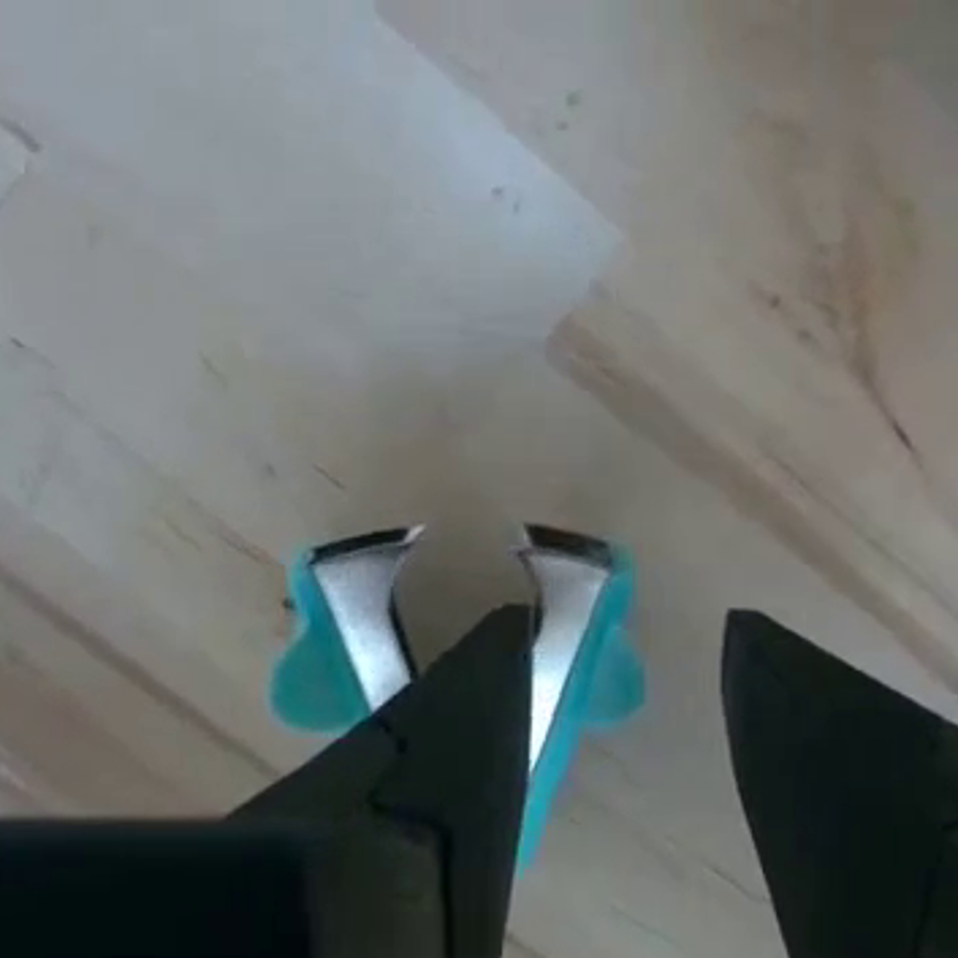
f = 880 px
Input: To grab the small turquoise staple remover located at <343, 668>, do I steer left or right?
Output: For the small turquoise staple remover located at <343, 668>, it's left.
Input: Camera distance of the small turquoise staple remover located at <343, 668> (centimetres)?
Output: 11.5 centimetres or so.
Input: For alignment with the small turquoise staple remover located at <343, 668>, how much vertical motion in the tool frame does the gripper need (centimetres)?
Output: Move 0.6 centimetres down.
